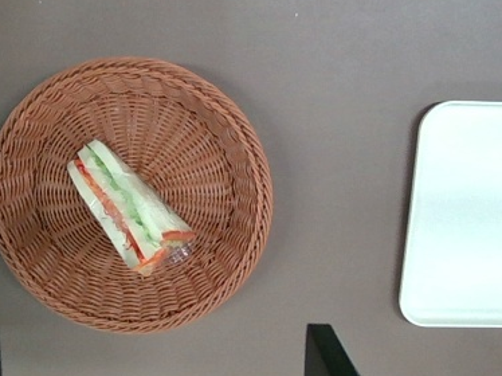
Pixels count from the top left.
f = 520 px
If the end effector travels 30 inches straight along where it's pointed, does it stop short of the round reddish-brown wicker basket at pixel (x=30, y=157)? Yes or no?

no

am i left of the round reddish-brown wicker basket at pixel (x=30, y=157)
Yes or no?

no

